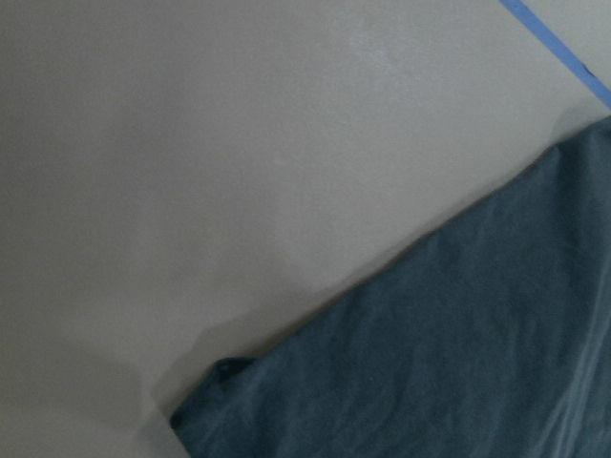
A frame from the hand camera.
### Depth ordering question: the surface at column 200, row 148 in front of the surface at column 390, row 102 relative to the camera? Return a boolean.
True

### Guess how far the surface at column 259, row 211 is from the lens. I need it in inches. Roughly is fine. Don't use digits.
Seven inches

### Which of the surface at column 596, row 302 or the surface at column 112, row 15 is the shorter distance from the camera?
The surface at column 112, row 15

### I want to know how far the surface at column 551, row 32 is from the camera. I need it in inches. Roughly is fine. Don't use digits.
Ten inches

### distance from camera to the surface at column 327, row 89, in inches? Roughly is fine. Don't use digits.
Seven inches

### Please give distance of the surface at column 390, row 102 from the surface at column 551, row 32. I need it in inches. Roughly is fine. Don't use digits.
Five inches

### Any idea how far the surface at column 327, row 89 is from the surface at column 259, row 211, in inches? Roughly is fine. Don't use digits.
Two inches

